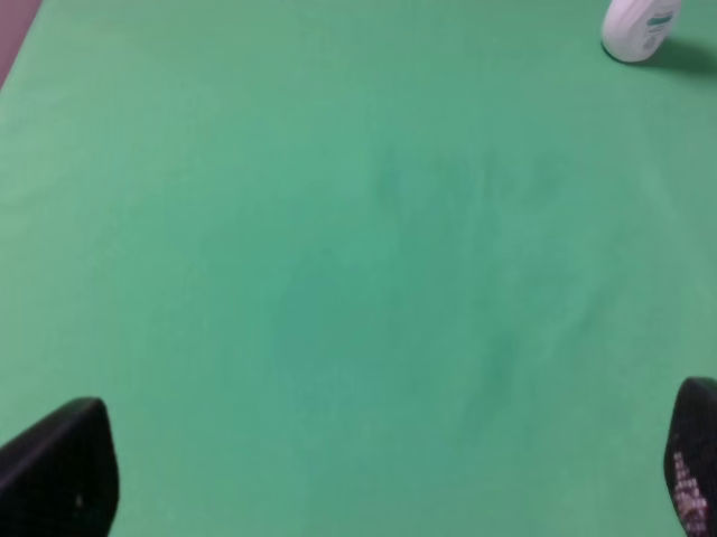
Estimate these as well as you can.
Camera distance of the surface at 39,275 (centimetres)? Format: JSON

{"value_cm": 31.0}

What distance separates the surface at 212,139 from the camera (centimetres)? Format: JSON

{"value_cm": 37.0}

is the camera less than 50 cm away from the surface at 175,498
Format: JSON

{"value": true}

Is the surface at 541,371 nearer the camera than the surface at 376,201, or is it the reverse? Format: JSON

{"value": "surface at 541,371"}

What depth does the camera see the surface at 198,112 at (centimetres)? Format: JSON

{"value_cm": 38.0}

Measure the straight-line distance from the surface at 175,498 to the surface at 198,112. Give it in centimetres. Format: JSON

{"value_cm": 21.3}

